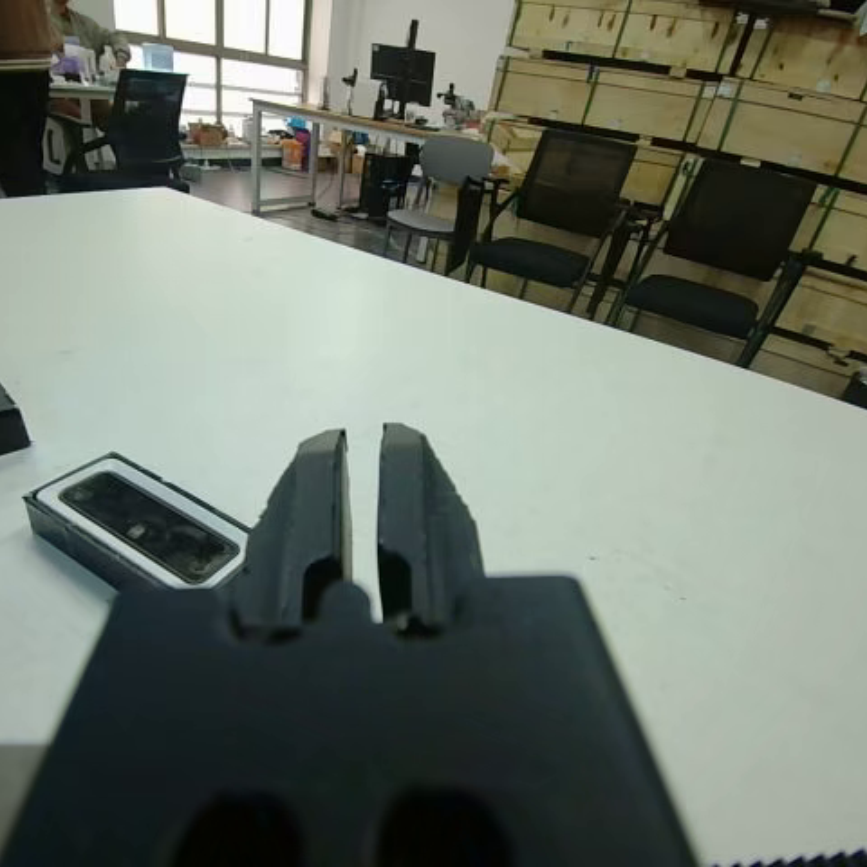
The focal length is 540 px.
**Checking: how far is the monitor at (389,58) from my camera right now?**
The depth is 319.8 centimetres.

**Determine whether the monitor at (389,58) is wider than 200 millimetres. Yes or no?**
yes

